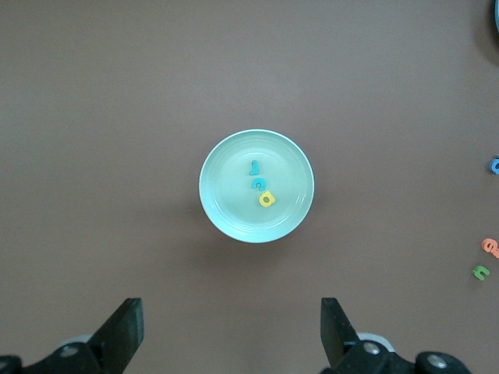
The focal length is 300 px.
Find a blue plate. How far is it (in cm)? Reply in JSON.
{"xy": [231, 190], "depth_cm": 54.1}
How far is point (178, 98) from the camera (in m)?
0.52
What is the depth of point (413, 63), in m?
0.51
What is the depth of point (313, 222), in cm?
55.8
